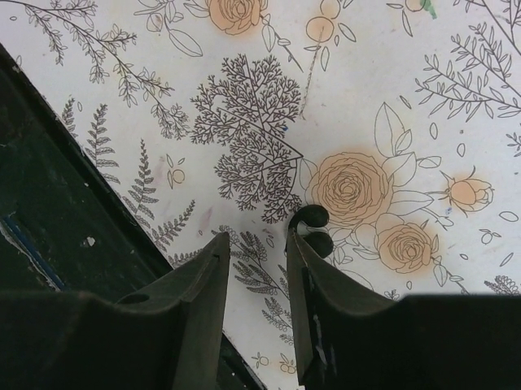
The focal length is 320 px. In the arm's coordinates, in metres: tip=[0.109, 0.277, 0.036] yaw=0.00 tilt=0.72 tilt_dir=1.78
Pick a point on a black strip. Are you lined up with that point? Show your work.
Black strip: at (315, 216)
Going straight down, the gripper lands at: (266, 226)
Offset right in the picture ≈ 0.026 m
Offset up in the picture ≈ 0.008 m
Picture right, in the arm's axes = (cos(yaw), sin(yaw)) = (cos(0.00), sin(0.00)) = (1.000, 0.000)
Picture up, in the arm's axes = (-sin(yaw), cos(yaw)) = (0.000, 1.000)
Move = offset right × picture right + offset up × picture up = 0.026 × (1.000, 0.000) + 0.008 × (0.000, 1.000) = (0.026, 0.008) m
New position = tip + move = (0.109, 0.277) + (0.026, 0.008) = (0.135, 0.285) m
Distance to move = √(0.026² + 0.008²) = 0.027 m
Lined up (within 0.02 m)? 0.027 ≥ 0.02, so no
